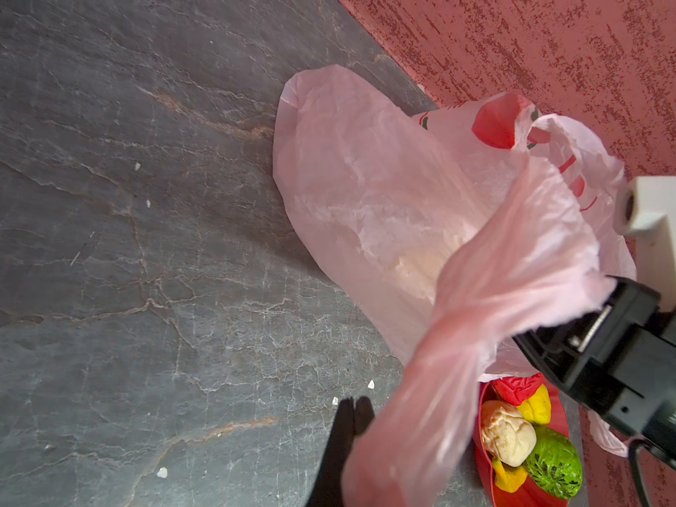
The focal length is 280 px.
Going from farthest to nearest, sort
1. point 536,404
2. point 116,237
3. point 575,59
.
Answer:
1. point 575,59
2. point 536,404
3. point 116,237

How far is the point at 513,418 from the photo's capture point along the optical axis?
353 millimetres

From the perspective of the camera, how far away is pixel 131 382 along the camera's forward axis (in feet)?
0.679

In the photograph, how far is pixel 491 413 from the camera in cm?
35.7

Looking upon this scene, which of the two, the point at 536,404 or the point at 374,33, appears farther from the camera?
the point at 374,33

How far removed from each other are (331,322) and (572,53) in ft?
1.761

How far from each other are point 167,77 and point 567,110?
2.086 feet

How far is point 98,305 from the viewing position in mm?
206

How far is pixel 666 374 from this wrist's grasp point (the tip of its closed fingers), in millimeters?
157

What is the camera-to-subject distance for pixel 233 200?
0.274 m

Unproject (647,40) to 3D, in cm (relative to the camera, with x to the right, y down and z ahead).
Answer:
(45.3, -29.1, 38.7)

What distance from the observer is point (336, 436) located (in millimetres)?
76

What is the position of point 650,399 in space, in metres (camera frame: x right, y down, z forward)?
(0.153, 0.067, 0.130)

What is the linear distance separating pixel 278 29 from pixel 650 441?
1.552 feet

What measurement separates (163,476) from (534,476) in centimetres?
43.1

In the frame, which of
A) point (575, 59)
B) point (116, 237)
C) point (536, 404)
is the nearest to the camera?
point (116, 237)

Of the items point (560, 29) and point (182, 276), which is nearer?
point (182, 276)

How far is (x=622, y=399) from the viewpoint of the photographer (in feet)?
0.437

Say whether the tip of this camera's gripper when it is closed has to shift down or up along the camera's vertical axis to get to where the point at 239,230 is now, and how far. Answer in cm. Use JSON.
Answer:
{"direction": "up", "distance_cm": 7.1}

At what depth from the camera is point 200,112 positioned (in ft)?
0.898

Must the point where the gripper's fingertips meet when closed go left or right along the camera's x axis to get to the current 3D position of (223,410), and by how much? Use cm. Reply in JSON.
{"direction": "left", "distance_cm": 9.5}

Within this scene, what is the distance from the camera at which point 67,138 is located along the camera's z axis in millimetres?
217

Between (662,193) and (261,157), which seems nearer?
(662,193)

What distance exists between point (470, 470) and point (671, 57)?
63.5 cm

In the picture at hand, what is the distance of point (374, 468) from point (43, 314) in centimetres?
23.1

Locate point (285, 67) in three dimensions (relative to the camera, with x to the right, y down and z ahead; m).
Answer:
(-0.061, -0.207, 0.343)

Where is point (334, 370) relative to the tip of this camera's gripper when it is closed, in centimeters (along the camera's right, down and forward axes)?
(-0.7, 6.1, 19.9)
